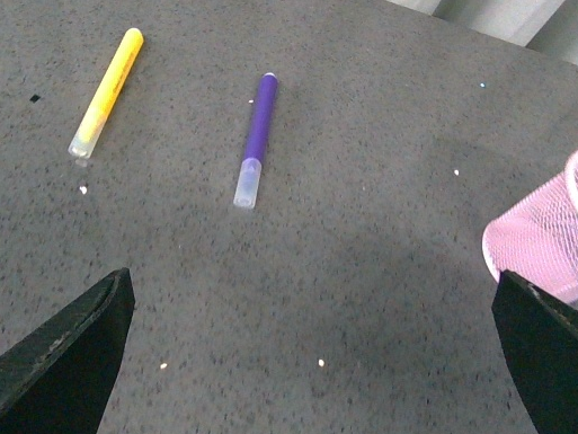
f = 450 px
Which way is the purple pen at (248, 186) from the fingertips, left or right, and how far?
left: 2.4 cm
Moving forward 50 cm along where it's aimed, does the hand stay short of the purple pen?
nope
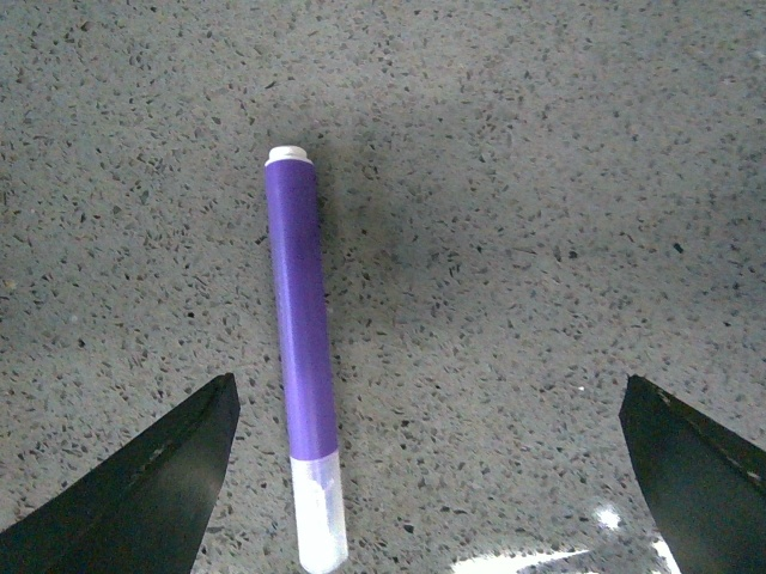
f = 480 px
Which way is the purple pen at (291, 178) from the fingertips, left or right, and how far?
left: 3.7 cm
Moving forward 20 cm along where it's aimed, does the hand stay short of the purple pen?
nope
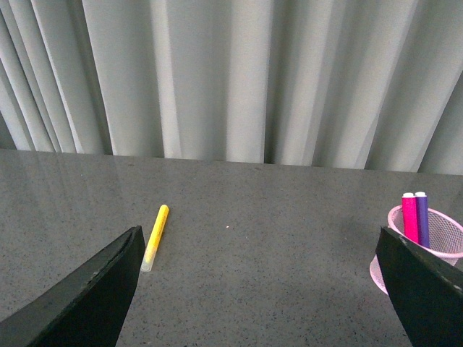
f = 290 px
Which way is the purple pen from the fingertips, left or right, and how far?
right: 23.8 cm
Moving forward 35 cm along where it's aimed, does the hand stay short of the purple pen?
nope
